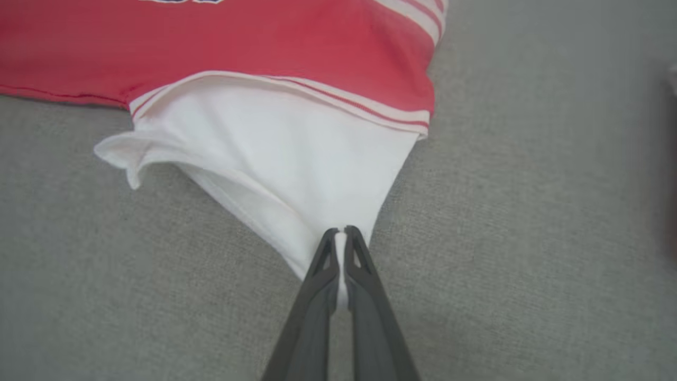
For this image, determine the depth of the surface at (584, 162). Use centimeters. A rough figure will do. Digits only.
15
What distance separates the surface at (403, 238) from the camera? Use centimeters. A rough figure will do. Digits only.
13
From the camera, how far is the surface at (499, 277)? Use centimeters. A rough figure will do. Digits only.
13
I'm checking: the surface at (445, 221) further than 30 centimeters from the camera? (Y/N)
N.
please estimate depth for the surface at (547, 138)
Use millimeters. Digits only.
151
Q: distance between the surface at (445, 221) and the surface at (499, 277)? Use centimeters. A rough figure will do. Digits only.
4
